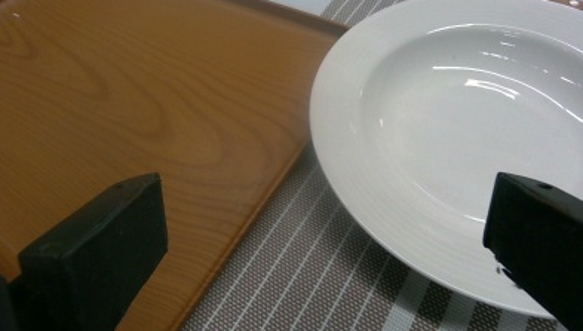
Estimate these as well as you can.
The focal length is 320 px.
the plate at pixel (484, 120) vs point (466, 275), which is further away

The plate at pixel (484, 120)

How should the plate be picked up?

Grip it gently by the rim and keep it level, since it may be breakable.

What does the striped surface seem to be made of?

Woven fabric or vinyl

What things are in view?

A white plate, a brown wood-grain tray and a striped mat are in view, along with the dark gripper fingers.

